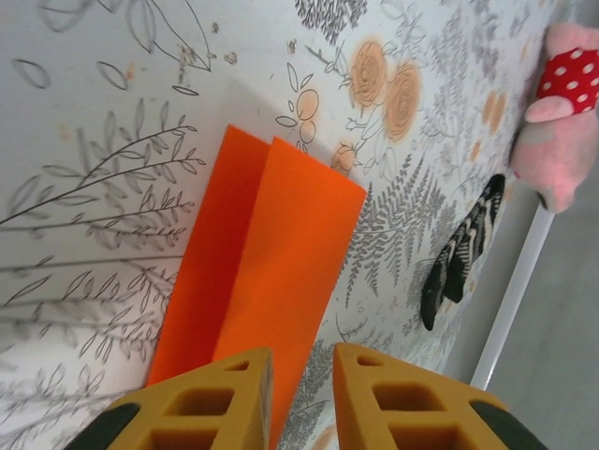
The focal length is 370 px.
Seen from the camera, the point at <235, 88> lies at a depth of 4.3 inches.
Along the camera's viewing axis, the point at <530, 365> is 24.7 inches out.
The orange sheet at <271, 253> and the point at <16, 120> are 3.1 inches apart.
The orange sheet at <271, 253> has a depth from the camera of 5.0 inches.
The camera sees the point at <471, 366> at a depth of 26.9 inches.
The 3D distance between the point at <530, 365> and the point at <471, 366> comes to 3.8 inches.
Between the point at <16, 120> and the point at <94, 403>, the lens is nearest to the point at <16, 120>.
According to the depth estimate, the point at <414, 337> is 14.9 inches from the camera.
